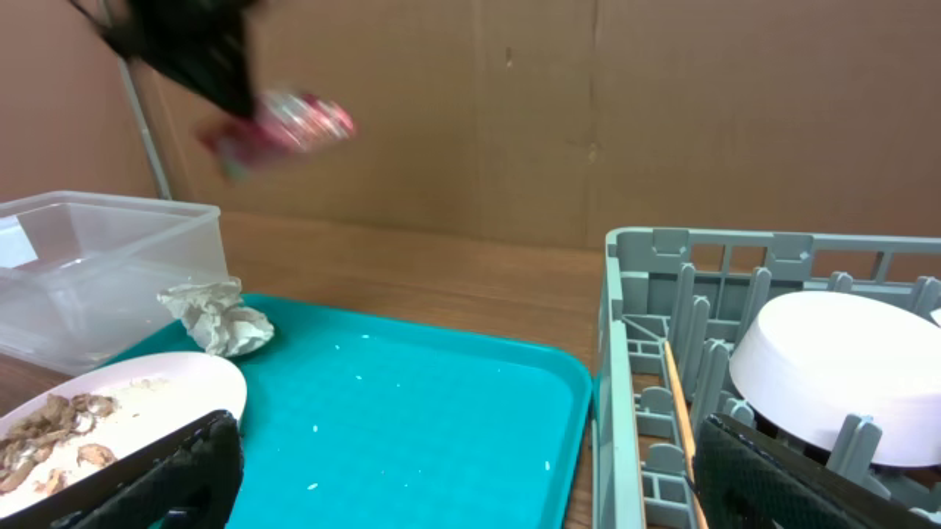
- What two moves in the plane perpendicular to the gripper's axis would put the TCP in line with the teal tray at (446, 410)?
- left by 1.7 cm, down by 18.5 cm
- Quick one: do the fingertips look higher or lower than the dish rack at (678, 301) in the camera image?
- lower
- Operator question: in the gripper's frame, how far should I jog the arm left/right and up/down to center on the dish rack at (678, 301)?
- right by 17.5 cm, down by 12.4 cm
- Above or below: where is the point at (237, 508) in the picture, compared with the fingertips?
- below
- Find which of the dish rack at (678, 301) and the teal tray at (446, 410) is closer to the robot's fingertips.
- the teal tray
